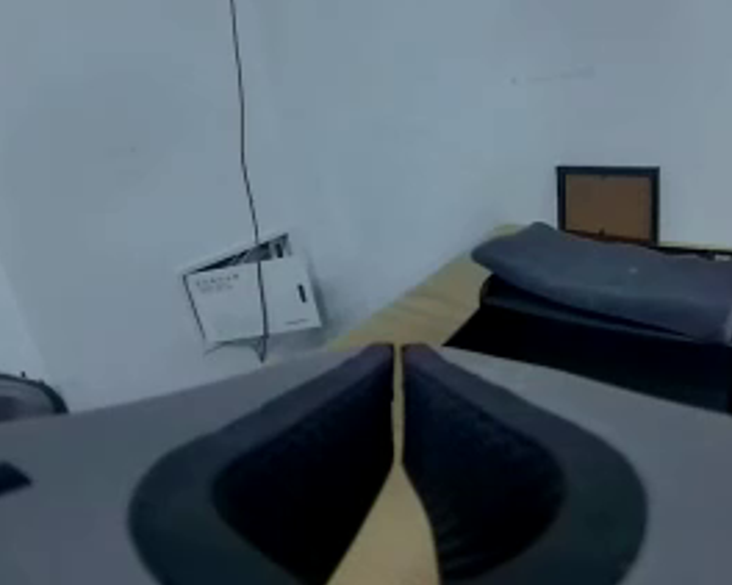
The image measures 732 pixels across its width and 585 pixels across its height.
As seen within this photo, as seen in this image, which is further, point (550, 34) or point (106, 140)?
point (106, 140)

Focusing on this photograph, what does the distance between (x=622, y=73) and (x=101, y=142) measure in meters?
0.966

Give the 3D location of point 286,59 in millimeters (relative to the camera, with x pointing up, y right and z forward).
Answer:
(558, -207, 911)

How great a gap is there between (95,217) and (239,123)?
1.290ft

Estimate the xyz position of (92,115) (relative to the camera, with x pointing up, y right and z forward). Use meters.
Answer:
(0.327, -0.580, 0.740)

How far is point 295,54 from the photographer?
89.4cm

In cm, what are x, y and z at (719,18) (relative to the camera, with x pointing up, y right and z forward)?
(27.9, 41.1, 31.0)

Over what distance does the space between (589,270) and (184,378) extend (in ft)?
3.244

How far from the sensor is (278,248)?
3.645 feet

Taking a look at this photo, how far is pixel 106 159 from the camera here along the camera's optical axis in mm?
791

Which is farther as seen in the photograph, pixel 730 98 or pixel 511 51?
pixel 511 51

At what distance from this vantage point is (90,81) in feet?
2.333

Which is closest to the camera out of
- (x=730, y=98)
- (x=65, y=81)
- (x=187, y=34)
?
(x=730, y=98)

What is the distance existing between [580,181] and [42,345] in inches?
42.85

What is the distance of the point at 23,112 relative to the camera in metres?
0.660

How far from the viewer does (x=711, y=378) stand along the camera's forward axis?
0.276 metres

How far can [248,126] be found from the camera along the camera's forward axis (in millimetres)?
950

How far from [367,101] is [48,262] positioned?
0.756 meters

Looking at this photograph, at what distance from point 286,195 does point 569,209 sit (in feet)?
2.391

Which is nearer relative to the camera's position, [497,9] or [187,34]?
[497,9]

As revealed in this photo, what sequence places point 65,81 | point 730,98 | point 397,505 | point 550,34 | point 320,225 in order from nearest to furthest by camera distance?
point 397,505 → point 730,98 → point 550,34 → point 65,81 → point 320,225

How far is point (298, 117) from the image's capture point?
0.966 metres

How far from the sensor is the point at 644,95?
42.6 cm
